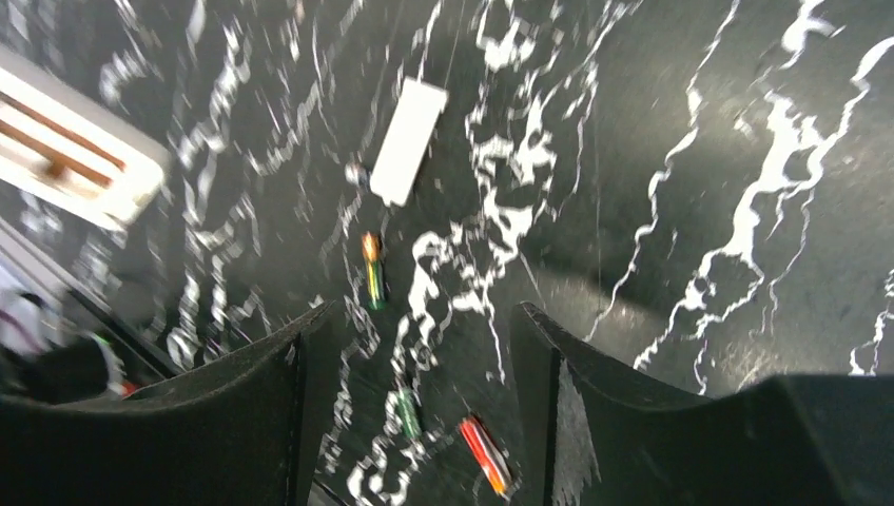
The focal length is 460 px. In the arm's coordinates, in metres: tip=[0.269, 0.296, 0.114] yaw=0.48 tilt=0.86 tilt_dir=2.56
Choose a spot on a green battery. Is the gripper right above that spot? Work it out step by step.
Green battery: pixel (405, 394)
Where the gripper would land: (524, 265)
Offset right in the image: about -0.073 m
Offset up in the image: about -0.086 m
Image right, in the arm's axes = (cos(yaw), sin(yaw)) = (cos(0.48), sin(0.48)) = (0.887, 0.462)
Image up, in the arm's axes = (-sin(yaw), cos(yaw)) = (-0.462, 0.887)
Move = offset right * image right + offset up * image up = -0.073 * (0.887, 0.462) + (-0.086) * (-0.462, 0.887) = (-0.025, -0.110) m
Target = tip + move = (0.269, 0.296) + (-0.025, -0.110) = (0.244, 0.186) m
Length of the move = sqrt((-0.025)^2 + (-0.110)^2) = 0.113 m
Lined up (within 0.02 m)? 0.113 >= 0.02, so no
